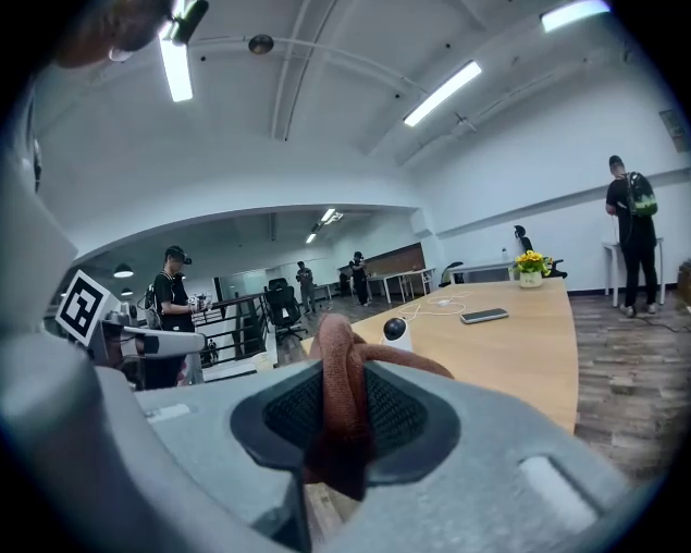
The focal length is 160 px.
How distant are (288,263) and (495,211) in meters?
5.81

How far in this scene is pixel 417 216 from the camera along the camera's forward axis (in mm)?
3414

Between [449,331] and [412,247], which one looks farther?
[412,247]

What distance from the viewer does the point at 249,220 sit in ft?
16.76

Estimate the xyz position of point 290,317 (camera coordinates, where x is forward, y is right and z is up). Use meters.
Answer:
(2.783, -0.983, -0.722)

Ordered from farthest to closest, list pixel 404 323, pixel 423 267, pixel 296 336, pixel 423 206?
pixel 423 267 → pixel 423 206 → pixel 296 336 → pixel 404 323

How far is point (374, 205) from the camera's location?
9.315 feet

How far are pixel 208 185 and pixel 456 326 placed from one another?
9.566 ft

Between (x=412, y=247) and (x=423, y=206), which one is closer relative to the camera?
(x=423, y=206)

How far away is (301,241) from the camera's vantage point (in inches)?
226.65

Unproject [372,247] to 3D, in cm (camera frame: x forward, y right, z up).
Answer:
(548.9, 92.4, 98.2)

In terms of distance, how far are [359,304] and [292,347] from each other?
9.026 feet

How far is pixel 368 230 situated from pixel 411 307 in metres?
5.00

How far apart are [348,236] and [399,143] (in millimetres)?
3615

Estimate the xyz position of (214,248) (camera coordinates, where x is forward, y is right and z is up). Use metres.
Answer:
(4.706, -4.431, 0.947)

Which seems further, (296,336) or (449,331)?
(296,336)

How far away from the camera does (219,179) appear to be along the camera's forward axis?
1.76 meters

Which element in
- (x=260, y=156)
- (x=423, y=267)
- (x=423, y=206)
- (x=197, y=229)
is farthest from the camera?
(x=197, y=229)

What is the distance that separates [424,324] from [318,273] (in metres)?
5.34

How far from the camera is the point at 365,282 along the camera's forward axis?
15.038 ft

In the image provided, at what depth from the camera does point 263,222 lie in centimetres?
533.0

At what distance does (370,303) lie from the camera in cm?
471.6

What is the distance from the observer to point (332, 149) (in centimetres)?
251.9
